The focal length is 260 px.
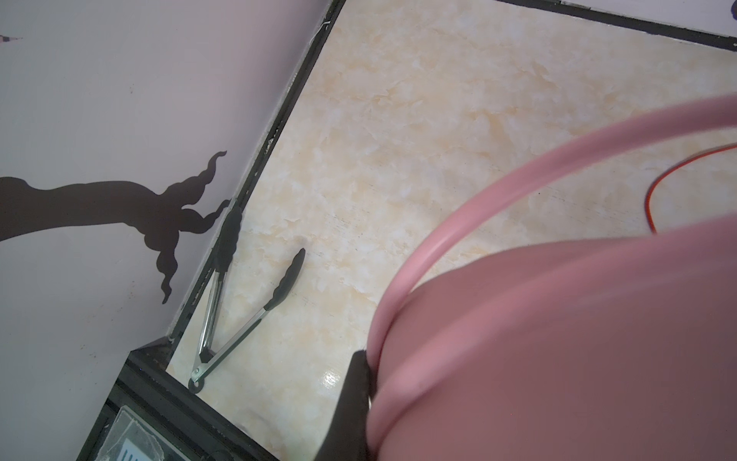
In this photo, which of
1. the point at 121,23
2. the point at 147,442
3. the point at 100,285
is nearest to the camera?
the point at 121,23

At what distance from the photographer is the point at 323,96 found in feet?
1.41

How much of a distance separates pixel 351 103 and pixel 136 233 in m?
0.35

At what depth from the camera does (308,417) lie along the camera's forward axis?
13.54 inches

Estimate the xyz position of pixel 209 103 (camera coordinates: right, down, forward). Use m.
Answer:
(-0.237, -0.157, 0.373)

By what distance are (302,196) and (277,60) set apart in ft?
0.78

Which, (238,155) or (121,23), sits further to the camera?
(238,155)

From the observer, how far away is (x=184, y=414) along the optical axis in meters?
0.37

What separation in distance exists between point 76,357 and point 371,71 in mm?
560

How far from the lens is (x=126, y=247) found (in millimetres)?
346

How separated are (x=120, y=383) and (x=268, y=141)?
0.42 m

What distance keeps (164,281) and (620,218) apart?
658mm

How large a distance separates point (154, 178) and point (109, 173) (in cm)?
4.8

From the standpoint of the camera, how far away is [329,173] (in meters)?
0.40

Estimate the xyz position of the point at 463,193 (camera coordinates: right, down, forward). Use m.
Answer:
(0.128, -0.033, 0.363)

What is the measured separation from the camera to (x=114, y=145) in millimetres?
294

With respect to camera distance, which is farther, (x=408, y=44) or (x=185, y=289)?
(x=185, y=289)

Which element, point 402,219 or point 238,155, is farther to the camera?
point 238,155

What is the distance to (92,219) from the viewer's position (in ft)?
0.99

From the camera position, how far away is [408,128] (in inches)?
15.50

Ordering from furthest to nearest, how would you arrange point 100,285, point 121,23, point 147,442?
point 147,442 > point 100,285 > point 121,23

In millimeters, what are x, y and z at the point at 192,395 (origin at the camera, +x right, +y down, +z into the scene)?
(-262, 240, 375)

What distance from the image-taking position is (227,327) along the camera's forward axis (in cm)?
38.4
